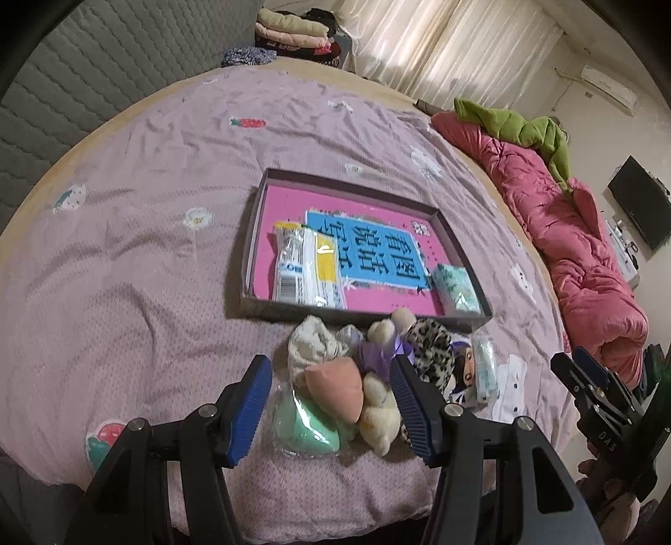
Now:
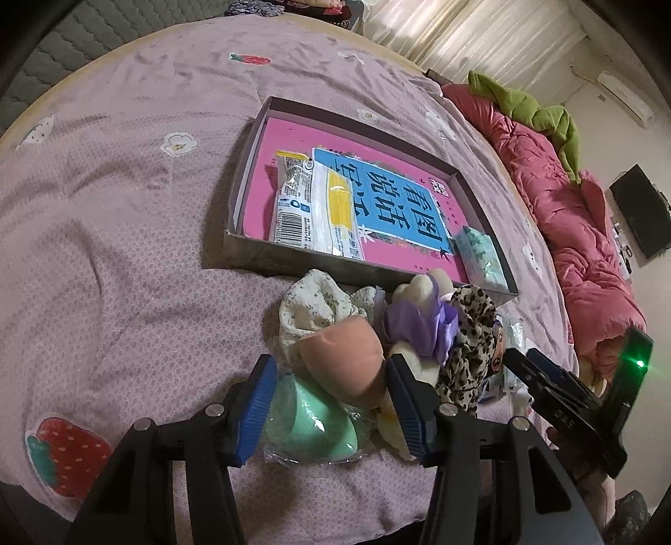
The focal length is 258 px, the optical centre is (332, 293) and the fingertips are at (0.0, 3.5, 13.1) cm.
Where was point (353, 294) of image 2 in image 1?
[337, 333]
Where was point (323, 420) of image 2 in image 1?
[316, 427]
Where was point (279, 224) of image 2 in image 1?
[279, 285]
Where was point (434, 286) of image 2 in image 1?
[395, 327]
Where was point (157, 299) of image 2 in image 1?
[196, 340]
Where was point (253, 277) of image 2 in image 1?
[263, 324]
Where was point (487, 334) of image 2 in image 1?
[443, 355]
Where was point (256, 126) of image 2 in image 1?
[258, 200]
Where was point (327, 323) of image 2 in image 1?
[322, 355]
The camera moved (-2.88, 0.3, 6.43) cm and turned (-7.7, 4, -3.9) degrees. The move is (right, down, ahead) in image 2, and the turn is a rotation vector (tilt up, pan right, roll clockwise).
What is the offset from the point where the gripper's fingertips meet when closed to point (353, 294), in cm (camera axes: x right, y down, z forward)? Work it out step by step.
In image 1: (337, 333)
Lens distortion: small
With the camera's turn undone = (337, 333) rotated by (7.7, -4, 3.9) degrees = (317, 298)
Shift in x = 317 − 353 = -36 px
Pixels from centre = 317 − 332 = -15 px
Depth = (focal length × move right − pixels from centre × move ahead) / shift = (258 × (-2.88) − (-15) × 6.43) / (-36) = (-743.04 − (-96.45)) / (-36) = -646.59 / (-36) = 18.0 cm
Right of the camera = (x − centre x) × depth / focal length = (353 − 332) × 18.0 / 258 = 1.5 cm
Down from the camera = (y − centre y) × depth / focal length = (294 − 293) × 18.0 / 258 = 0.1 cm
From the fingertips = (right, down, depth) − fingertips = (1.5, 0.1, 18.0) − (0.0, 3.5, 13.1) = (1.5, -3.4, 4.9) cm
Would the fingertips close on that exact spot? no
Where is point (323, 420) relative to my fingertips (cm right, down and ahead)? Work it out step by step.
In image 1: (316, 427)
Lens distortion: too large to triangulate
Estimated depth ≈ 11.3 cm
Right of the camera ≈ -0.5 cm
Down from the camera ≈ 6.1 cm
From the fingertips = (right, down, depth) − fingertips = (-0.5, 6.1, 11.3) − (0.0, 3.5, 13.1) = (-0.5, 2.6, -1.8) cm
Would the fingertips close on that exact spot? no
